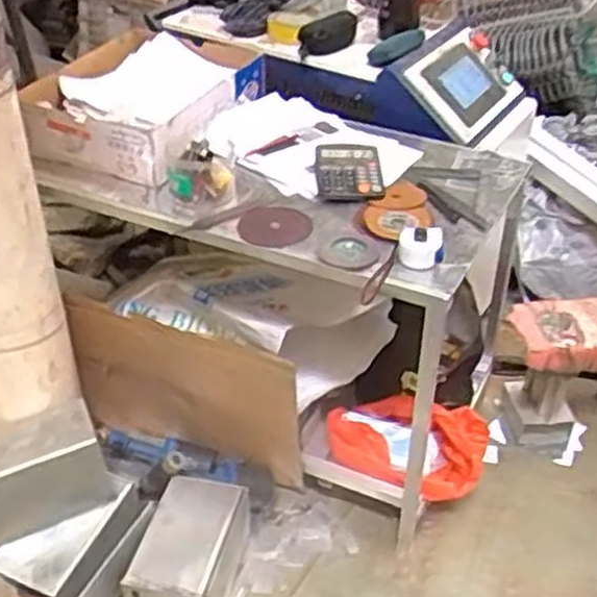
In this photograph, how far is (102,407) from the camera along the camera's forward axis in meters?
1.684

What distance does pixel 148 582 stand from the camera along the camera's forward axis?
1.334 metres

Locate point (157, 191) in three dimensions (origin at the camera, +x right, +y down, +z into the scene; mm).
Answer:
(-231, -176, 1388)

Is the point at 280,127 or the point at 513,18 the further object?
the point at 513,18

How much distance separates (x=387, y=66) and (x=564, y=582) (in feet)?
3.339

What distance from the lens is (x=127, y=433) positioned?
168.3cm

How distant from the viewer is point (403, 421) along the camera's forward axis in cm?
158.6

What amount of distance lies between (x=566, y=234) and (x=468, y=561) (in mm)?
823

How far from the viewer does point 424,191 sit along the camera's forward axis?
4.525ft

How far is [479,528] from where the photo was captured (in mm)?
1569

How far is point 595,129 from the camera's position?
6.705ft

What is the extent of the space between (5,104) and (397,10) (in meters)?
0.831

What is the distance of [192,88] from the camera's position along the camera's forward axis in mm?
1711

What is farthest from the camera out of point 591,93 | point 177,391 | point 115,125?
point 591,93

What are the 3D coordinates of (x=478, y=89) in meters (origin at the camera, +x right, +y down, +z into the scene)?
(0.377, -0.438, 1.733)

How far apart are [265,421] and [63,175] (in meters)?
0.557

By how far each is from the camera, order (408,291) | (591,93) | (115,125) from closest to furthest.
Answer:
(408,291)
(115,125)
(591,93)

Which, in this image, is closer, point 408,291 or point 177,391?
point 408,291

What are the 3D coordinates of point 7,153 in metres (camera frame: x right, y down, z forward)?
(-0.412, -0.206, 1.211)

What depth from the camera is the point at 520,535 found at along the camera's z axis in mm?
1560

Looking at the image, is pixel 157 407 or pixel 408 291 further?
pixel 157 407

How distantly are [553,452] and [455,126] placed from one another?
0.697 meters

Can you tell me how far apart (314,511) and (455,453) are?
0.294 metres
